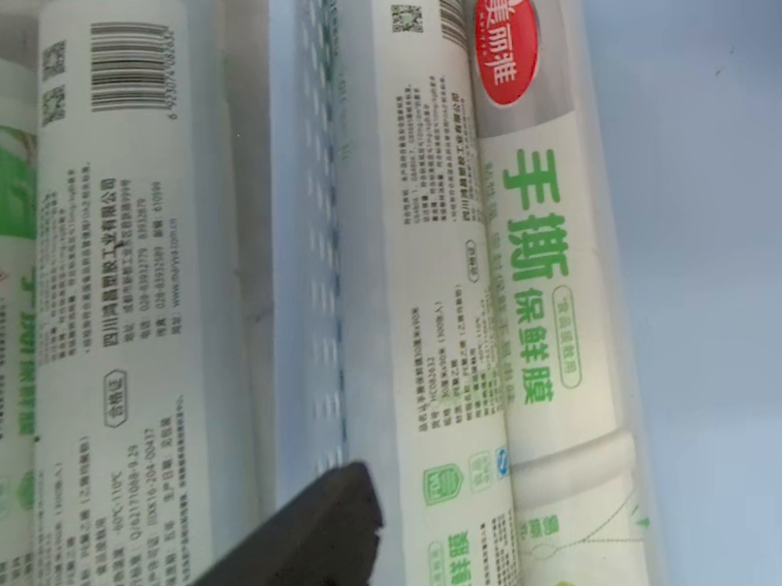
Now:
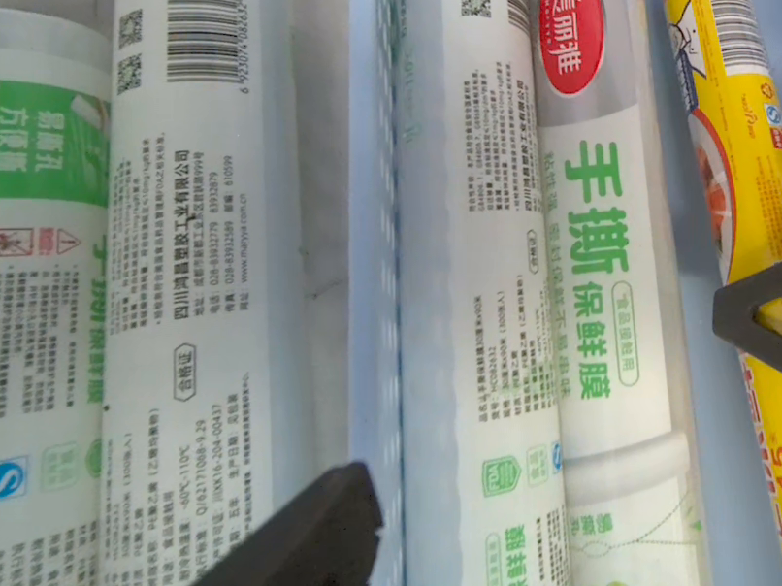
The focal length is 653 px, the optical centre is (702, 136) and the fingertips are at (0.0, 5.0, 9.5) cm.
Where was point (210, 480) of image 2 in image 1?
[143, 505]
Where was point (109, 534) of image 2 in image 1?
[41, 564]
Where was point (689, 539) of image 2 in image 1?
[636, 536]
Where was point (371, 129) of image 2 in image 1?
[295, 150]
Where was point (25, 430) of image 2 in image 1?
out of view
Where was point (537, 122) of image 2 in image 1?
[476, 134]
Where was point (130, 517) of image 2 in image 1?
[62, 546]
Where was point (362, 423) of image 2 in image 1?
[289, 440]
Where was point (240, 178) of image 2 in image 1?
[169, 203]
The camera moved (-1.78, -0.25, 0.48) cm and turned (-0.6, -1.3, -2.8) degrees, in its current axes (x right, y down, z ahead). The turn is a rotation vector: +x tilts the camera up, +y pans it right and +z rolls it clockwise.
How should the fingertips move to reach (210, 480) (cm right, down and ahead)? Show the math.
In image 1: (143, 505)
Lens distortion: small
Corrected for the turn = (143, 505) rotated by (0.6, 1.3, 2.8) degrees = (155, 462)
Parallax in x = 155 - 210 = -55 px
Pixels from centre = 155 - 702 = -547 px
Depth = (focal length * move right - pixels from centre * move ahead) / parallax = (653 * (-1.78) - (-547) * 0.48) / (-55) = (-1162.34 - (-262.56)) / (-55) = -899.78 / (-55) = 16.4 cm
Right of the camera ≈ -12.4 cm
Down from the camera ≈ 8.1 cm
From the fingertips = (right, down, depth) - fingertips = (-12.4, 8.1, 16.4) - (0.0, 5.0, 9.5) = (-12.4, 3.1, 6.9) cm
Between the fingers? no
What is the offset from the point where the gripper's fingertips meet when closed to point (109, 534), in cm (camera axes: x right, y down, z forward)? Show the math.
In image 1: (41, 564)
Lens distortion: small
Corrected for the turn = (41, 564) rotated by (0.6, 1.3, 2.8) degrees = (55, 513)
Parallax in x = 55 - 109 = -54 px
Pixels from centre = 55 - 702 = -647 px
Depth = (focal length * move right - pixels from centre * move ahead) / parallax = (653 * (-1.78) - (-647) * 0.48) / (-54) = (-1162.34 - (-310.56)) / (-54) = -851.78 / (-54) = 15.8 cm
Right of the camera ≈ -14.4 cm
Down from the camera ≈ 9.1 cm
From the fingertips = (right, down, depth) - fingertips = (-14.4, 9.1, 15.8) - (0.0, 5.0, 9.5) = (-14.4, 4.1, 6.3) cm
Between the fingers? no
